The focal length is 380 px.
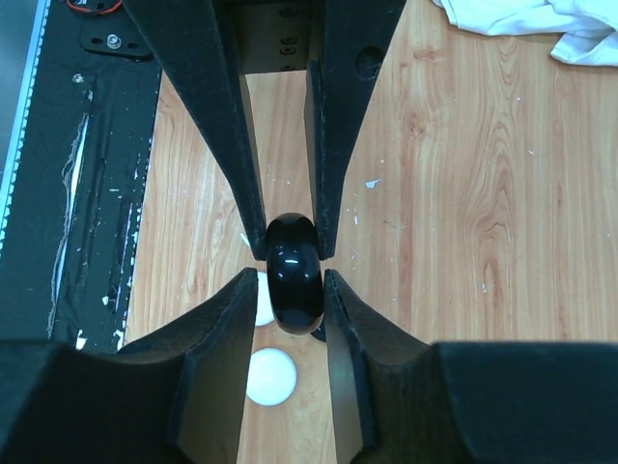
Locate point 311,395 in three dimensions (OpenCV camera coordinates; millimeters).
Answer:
(5, 158, 355)

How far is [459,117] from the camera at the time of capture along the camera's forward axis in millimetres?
416

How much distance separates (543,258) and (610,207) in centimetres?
10.7

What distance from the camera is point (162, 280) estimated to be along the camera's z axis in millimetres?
355

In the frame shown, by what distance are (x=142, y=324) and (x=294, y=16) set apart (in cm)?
31.4

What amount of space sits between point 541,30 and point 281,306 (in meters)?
0.478

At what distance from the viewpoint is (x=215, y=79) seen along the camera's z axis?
3.90 inches

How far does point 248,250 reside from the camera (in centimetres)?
36.8

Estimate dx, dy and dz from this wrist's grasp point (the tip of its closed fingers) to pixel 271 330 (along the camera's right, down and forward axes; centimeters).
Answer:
(-2.7, 7.7, 21.0)

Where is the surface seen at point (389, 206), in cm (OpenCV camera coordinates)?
(8.7, -2.4, 39.2)

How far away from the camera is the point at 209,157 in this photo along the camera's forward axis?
1.238 ft

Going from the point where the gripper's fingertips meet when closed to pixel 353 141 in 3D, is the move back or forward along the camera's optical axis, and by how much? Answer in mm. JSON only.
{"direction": "back", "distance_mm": 31}

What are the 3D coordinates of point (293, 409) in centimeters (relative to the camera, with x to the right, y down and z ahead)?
(-1.2, 16.9, 35.1)

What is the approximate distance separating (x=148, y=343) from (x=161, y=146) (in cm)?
33.5

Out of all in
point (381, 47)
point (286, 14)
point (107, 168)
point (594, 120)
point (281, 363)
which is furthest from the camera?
point (594, 120)

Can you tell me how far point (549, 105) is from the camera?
0.431m

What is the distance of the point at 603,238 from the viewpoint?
414mm

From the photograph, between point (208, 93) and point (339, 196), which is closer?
point (208, 93)

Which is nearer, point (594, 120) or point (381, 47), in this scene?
point (381, 47)

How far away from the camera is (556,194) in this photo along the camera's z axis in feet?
1.364

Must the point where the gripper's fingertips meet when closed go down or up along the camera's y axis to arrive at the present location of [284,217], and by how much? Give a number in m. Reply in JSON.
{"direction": "up", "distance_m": 0.025}

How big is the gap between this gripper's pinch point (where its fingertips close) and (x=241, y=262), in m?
0.224

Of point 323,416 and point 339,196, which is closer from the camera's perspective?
point 339,196

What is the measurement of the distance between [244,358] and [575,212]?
17.42 inches

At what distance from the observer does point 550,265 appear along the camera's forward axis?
0.402 m

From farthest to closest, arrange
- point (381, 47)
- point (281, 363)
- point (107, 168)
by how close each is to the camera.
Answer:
1. point (107, 168)
2. point (281, 363)
3. point (381, 47)

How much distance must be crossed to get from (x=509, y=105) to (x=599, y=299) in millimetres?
234
